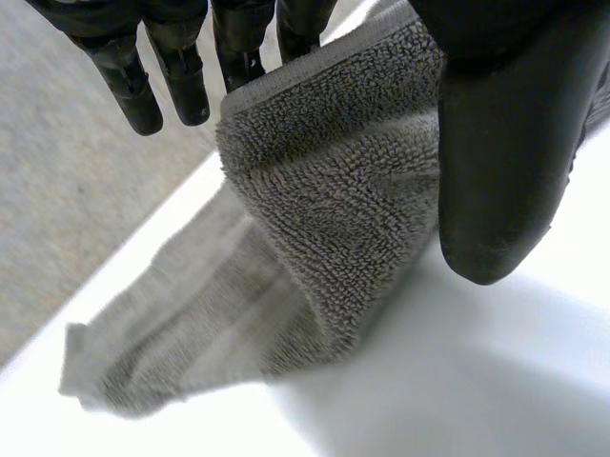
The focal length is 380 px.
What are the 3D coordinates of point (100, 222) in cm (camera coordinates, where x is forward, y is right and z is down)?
(57.9, -32.0, -1.5)

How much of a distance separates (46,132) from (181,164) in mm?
193

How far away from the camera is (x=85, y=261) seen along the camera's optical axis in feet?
1.882

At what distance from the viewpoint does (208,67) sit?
2.097ft

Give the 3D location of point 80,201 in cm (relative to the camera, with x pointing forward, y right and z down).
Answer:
(56.1, -34.0, -4.6)

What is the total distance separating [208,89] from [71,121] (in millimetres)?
219

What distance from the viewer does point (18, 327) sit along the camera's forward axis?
0.537 m

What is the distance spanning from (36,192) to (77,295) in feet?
0.523

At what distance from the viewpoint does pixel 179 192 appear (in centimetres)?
60.0

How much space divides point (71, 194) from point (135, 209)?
0.091m

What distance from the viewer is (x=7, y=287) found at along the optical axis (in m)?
0.525

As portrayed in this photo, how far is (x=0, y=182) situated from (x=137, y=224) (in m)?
0.184

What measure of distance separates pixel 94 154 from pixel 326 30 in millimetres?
509

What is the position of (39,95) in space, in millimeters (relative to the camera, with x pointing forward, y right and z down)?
(519, -373, -191)

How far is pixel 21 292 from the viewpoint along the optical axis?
53.5cm

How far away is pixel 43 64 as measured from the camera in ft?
1.700

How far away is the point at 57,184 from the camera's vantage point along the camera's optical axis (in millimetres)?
543

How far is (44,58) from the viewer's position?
1.699 feet
